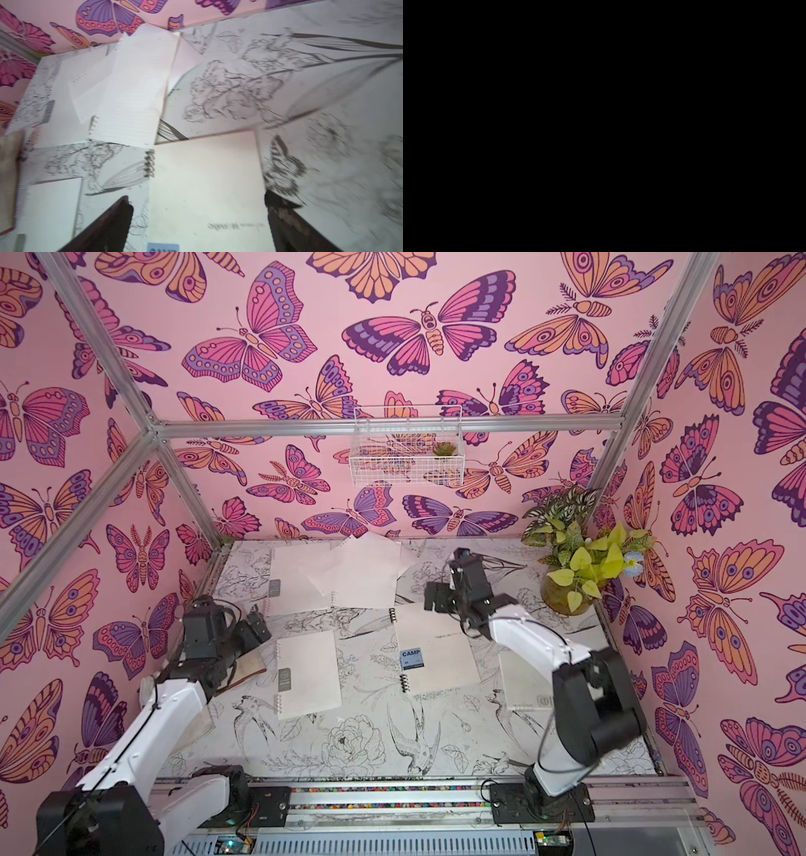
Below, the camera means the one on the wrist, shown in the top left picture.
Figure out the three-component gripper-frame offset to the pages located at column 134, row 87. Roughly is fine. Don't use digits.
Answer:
Fifteen centimetres to the left / one centimetre up / twenty-seven centimetres forward.
